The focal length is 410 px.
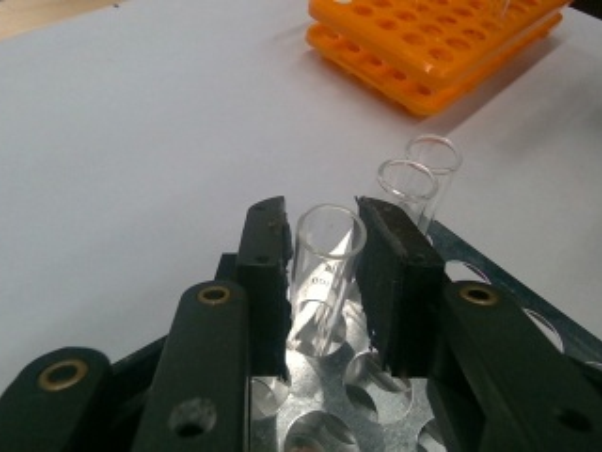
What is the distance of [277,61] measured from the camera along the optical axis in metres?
0.330

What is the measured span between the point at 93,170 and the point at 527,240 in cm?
26.3

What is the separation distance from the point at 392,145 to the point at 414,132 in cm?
2.5

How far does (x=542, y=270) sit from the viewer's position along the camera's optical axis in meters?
0.238

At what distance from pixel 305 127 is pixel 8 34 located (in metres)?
0.273

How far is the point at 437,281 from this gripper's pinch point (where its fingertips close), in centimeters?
4.2

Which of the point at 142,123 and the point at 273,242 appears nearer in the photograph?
the point at 273,242

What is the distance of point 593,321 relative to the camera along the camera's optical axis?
222 mm

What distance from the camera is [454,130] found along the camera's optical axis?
0.998 feet

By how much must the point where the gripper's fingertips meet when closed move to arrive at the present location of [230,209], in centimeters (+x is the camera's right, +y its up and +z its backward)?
(-4.4, 1.7, -11.9)

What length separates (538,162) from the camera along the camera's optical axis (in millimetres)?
295

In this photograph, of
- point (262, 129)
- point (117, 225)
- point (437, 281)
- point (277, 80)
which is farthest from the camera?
point (277, 80)

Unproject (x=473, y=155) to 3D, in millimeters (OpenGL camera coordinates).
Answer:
(120, 49, -291)

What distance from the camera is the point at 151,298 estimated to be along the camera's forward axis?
0.194m

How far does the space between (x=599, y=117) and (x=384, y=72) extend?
0.607 ft

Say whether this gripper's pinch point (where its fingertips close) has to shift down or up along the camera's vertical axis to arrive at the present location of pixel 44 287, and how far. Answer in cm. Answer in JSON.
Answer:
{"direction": "down", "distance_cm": 2.2}

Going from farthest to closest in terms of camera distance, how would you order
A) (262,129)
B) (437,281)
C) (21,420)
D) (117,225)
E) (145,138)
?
(262,129) → (145,138) → (117,225) → (437,281) → (21,420)

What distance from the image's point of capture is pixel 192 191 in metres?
0.238

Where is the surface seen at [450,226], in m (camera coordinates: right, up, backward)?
(0.089, -0.001, -0.248)

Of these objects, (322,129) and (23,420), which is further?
(322,129)

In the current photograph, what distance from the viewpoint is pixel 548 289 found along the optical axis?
0.756ft

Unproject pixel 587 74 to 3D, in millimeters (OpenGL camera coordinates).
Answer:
(257, 136, -379)

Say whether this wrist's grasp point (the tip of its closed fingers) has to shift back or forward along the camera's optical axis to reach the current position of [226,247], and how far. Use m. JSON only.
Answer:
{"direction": "forward", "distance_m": 0.104}

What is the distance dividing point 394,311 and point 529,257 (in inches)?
7.84

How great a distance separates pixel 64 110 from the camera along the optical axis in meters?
0.264

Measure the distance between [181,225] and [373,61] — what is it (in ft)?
0.617
